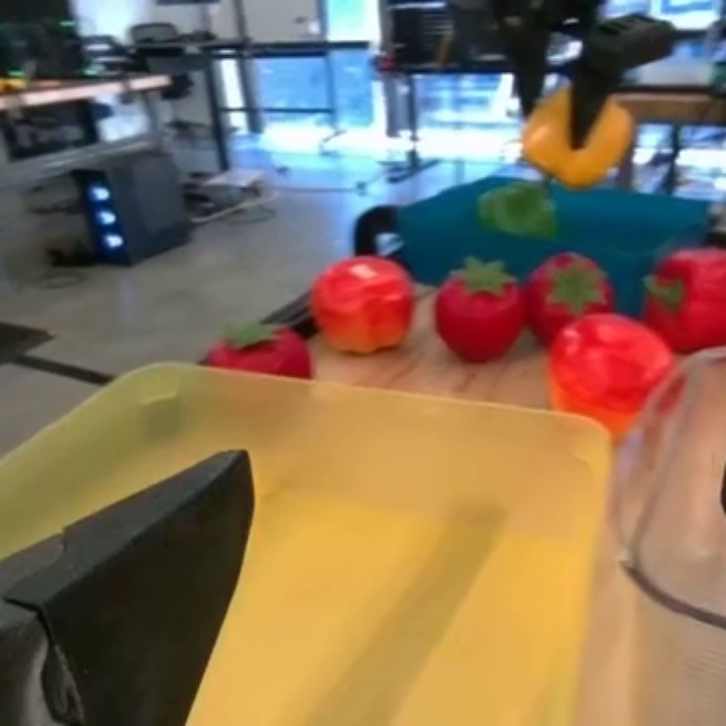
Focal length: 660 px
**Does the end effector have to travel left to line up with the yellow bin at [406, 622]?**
Yep.

